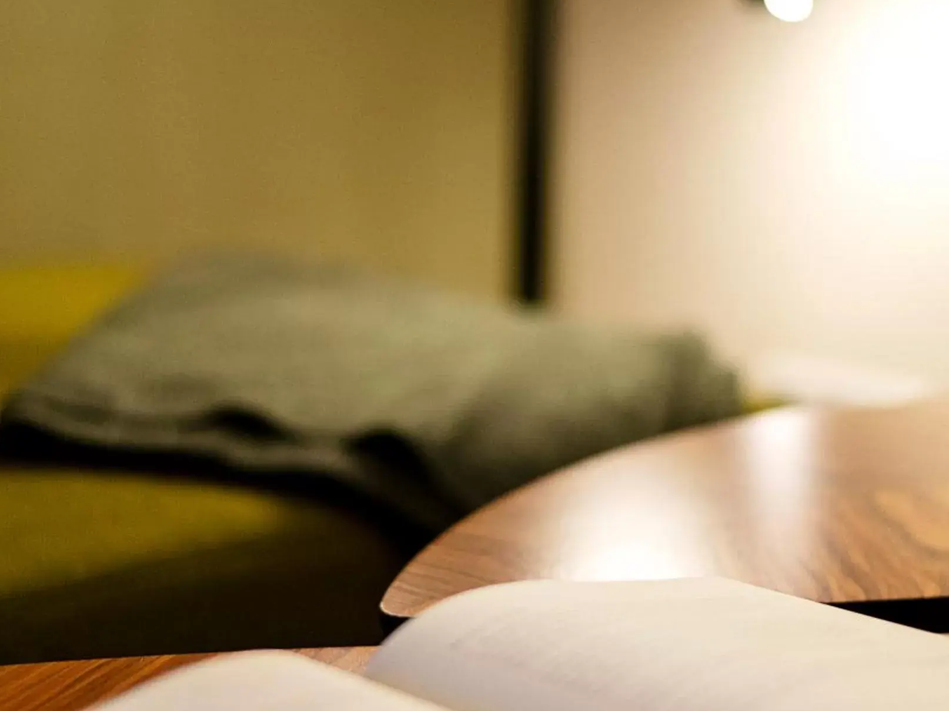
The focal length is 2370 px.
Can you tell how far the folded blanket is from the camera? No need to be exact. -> Approximately 5 feet.
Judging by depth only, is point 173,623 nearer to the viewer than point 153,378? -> Yes
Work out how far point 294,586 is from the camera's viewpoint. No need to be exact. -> Approximately 5 feet.
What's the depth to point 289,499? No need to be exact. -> It's roughly 5 feet from the lens.
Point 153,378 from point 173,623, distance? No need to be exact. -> Somewhere around 1 foot.
